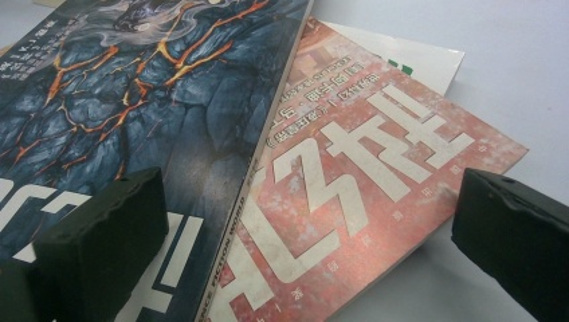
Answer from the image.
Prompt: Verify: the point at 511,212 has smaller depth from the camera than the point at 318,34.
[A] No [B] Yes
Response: B

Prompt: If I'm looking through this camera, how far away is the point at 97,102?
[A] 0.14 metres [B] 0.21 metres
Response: A

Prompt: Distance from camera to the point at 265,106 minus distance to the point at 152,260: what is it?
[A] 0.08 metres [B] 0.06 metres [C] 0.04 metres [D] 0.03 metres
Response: D

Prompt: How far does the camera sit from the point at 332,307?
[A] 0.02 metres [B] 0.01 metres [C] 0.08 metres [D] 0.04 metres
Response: C

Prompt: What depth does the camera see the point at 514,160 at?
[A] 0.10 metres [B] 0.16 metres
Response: A

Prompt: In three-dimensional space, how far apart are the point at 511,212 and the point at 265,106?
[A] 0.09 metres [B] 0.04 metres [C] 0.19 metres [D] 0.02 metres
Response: A

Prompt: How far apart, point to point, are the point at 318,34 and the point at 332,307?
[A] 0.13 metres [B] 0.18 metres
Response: A

